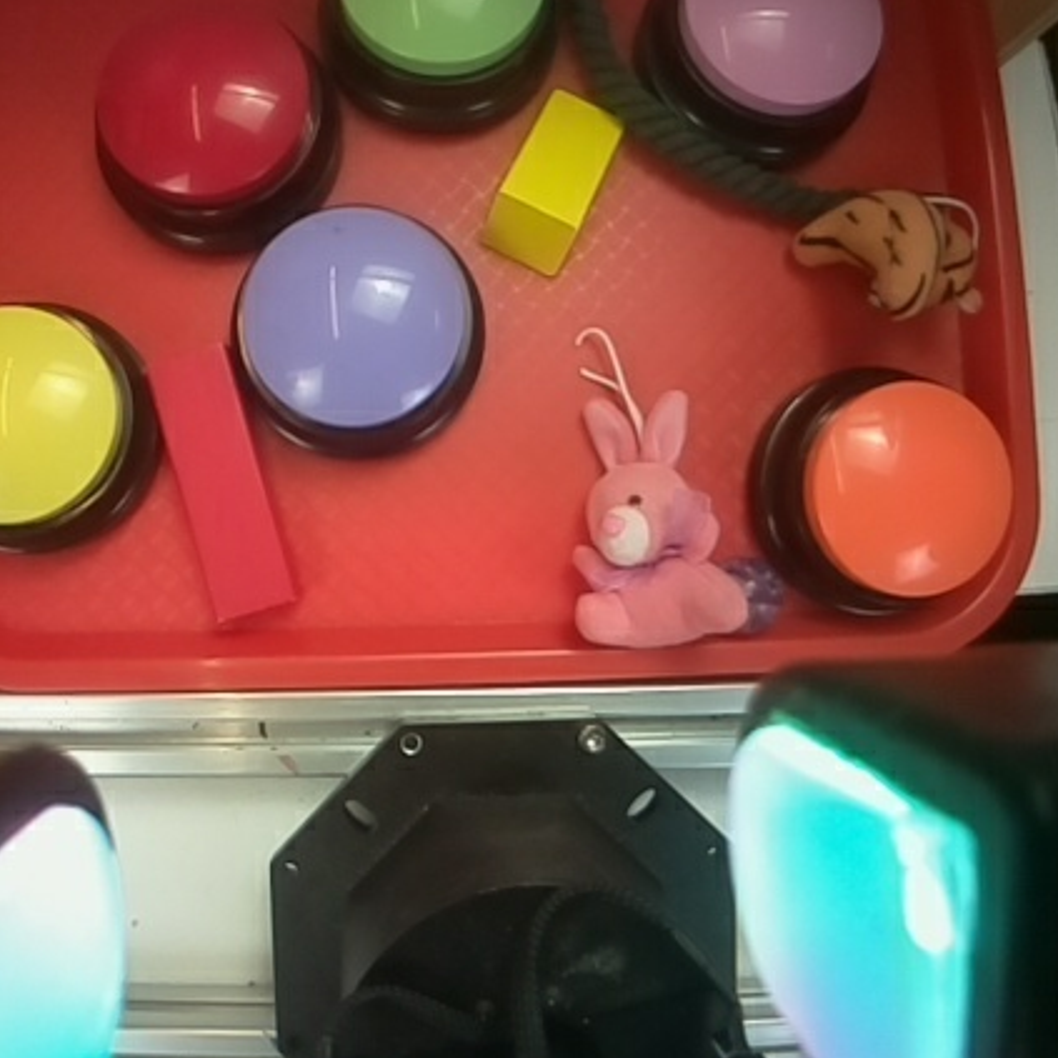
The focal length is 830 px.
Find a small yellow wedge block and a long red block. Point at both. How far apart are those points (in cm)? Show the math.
Small yellow wedge block: at (554, 181), depth ≈ 27.7 cm
Long red block: at (226, 486), depth ≈ 27.9 cm
Offset across the image ≈ 15.1 cm
Depth offset = 27.9 - 27.7 = 0.2 cm
Total distance = √(offset across the image² + depth offset²) = √(15.1² + 0.2²) = 15.1 cm
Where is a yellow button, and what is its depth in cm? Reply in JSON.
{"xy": [8, 416], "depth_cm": 25.9}
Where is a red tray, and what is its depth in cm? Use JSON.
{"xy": [428, 601], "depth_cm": 28.9}
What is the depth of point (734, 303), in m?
0.30
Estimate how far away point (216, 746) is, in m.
0.28
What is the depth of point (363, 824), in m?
0.27
